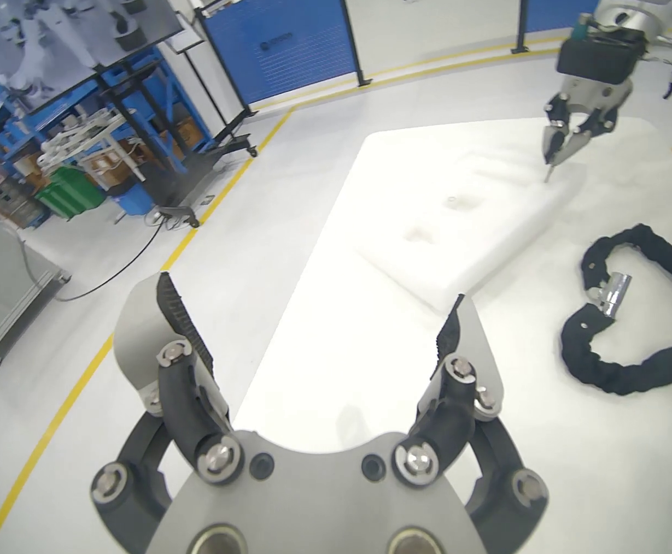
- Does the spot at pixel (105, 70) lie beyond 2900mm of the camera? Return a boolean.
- false
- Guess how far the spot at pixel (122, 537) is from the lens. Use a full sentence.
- From the viewpoint of this photo, the spot at pixel (122, 537) is 50mm away.
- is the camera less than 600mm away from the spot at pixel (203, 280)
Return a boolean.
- false
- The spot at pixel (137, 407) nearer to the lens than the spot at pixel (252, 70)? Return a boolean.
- true
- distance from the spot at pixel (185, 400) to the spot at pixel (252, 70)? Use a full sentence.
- Taking depth into account, the spot at pixel (185, 400) and the spot at pixel (252, 70) are 3824mm apart.
